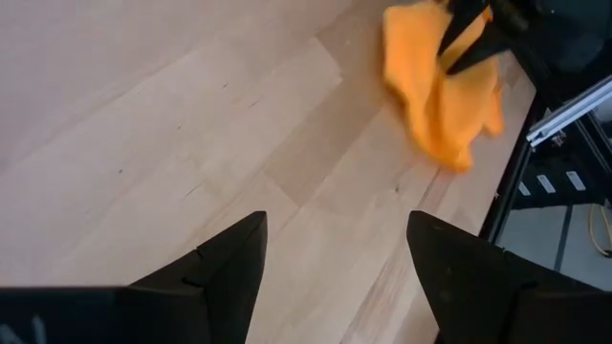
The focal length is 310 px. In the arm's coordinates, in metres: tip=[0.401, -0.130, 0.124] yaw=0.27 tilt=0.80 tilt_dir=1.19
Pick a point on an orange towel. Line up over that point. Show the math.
Orange towel: at (453, 108)
Going straight down, the gripper lands at: (227, 242)
Offset right in the image ≈ 0.234 m
Offset up in the image ≈ 0.148 m
Image right, in the arm's axes = (cos(yaw), sin(yaw)) = (cos(0.27), sin(0.27)) = (0.964, 0.267)
Image up, in the arm's axes = (-sin(yaw), cos(yaw)) = (-0.267, 0.964)
Move = offset right * image right + offset up * image up = 0.234 * (0.964, 0.267) + 0.148 * (-0.267, 0.964) = (0.186, 0.205) m
Target = tip + move = (0.401, -0.130) + (0.186, 0.205) = (0.587, 0.075) m
Distance to move = sqrt(0.186^2 + 0.205^2) = 0.277 m
Already lined up (within 0.02 m)? 0.277 >= 0.02, so no
